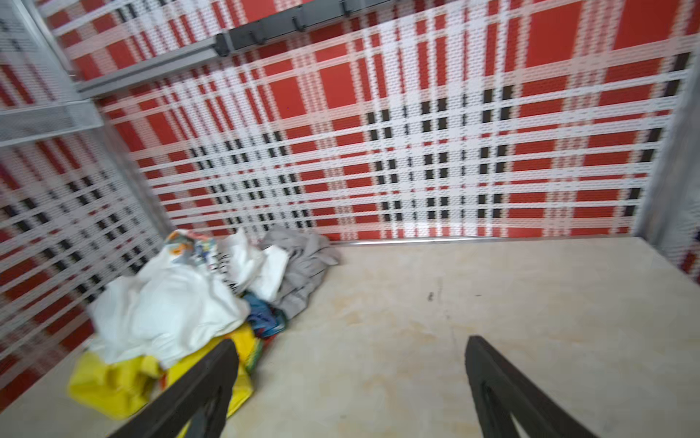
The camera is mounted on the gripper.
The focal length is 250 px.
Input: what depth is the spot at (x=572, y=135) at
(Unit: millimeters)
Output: 445
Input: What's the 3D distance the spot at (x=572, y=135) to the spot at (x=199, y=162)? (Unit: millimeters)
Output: 839
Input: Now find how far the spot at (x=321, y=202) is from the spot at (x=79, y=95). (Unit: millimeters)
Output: 624
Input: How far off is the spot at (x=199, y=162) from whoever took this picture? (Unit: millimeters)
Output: 655
